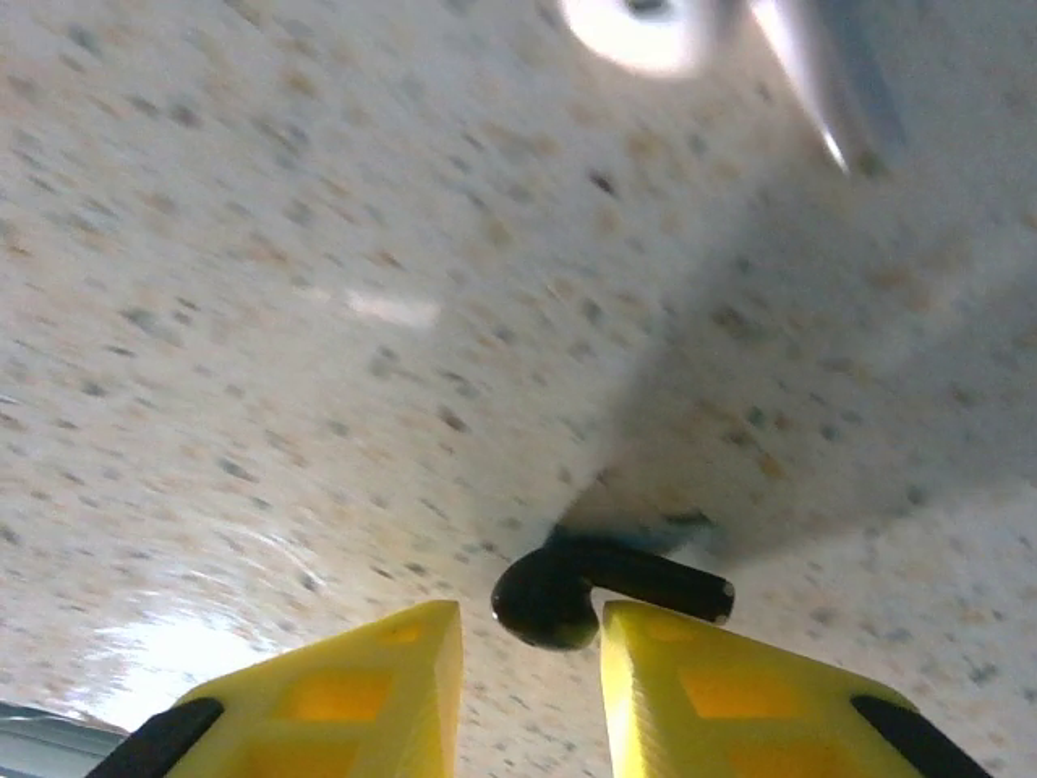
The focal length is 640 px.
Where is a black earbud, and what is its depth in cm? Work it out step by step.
Location: (541, 595)
Edges: (491, 607), (697, 570)
Apparent size = √((697 - 491)² + (607 - 570)²) = 209 px
True size ≈ 2.9 cm
Distance = focal length × true size / apparent size = 640 × 2.9 / 209 = 8.9 cm
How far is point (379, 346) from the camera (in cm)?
8.0
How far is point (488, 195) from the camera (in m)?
0.07
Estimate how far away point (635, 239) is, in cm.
6.7
